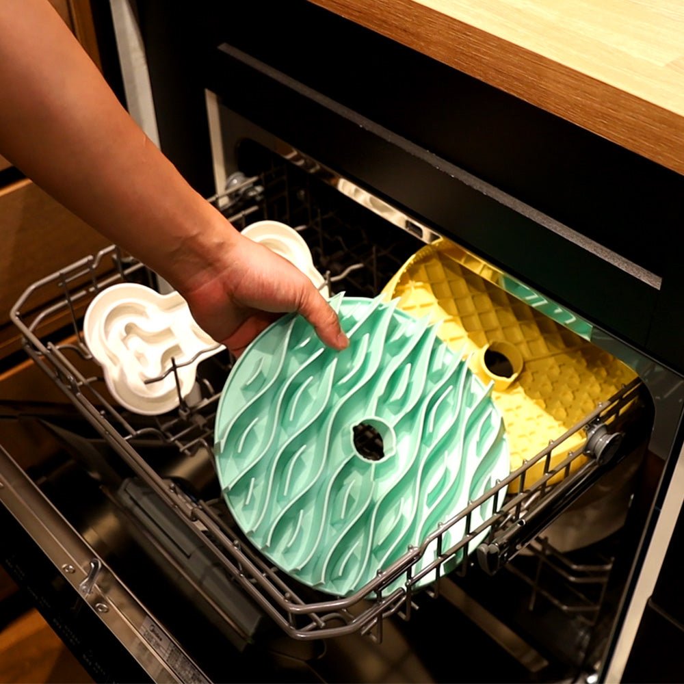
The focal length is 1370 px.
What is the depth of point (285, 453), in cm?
107.2
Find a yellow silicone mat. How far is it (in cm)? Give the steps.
Position in the image: (526, 348)
Opposite edges: (413, 256), (585, 436)
Size in pixels = √((585 − 413)² + (436 − 256)²) = 249 px
True size ≈ 21.0 cm
Depth = focal length × true size ÷ size in pixels = 1370 × 21.0 ÷ 249 = 115.5 cm
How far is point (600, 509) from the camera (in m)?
1.240
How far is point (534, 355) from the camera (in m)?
1.146
